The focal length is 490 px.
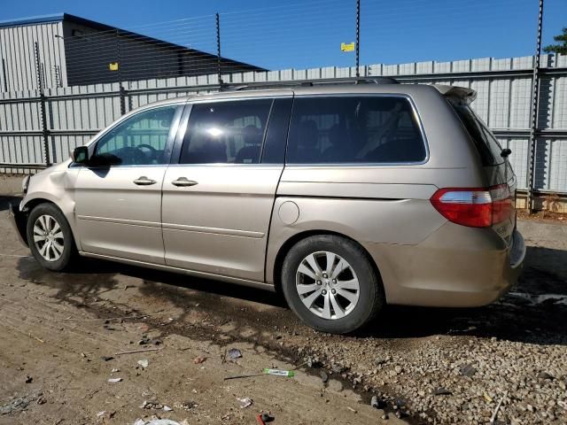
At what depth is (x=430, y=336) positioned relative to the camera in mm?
3621

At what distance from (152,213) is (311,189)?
1.54 m

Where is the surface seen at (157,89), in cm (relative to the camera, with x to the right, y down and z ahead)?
(-294, -286, 1148)

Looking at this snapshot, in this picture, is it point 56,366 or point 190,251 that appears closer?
point 56,366

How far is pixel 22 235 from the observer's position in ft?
17.8

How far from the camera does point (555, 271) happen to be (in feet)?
17.3

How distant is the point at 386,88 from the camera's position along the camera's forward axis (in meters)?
3.56

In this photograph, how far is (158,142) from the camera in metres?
4.48

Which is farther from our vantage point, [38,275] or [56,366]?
[38,275]

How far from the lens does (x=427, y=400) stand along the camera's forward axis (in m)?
2.80

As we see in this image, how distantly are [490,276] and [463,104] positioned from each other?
1339 mm

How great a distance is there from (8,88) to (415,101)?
19363 mm

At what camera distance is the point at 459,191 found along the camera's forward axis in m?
3.12

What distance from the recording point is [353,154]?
139 inches

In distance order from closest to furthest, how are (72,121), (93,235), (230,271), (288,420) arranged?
(288,420) < (230,271) < (93,235) < (72,121)

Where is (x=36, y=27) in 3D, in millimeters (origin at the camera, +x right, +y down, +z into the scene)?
(-8796, -6617, 17578)

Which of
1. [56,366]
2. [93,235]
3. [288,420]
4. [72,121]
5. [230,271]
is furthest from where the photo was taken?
[72,121]

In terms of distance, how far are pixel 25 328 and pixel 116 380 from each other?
1269mm

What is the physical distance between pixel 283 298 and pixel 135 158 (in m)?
1.87

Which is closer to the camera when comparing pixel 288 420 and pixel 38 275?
pixel 288 420

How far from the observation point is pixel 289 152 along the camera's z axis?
376 cm

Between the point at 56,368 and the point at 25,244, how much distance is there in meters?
2.75

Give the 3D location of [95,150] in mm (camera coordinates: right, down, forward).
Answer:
(-1824, -605, 4777)
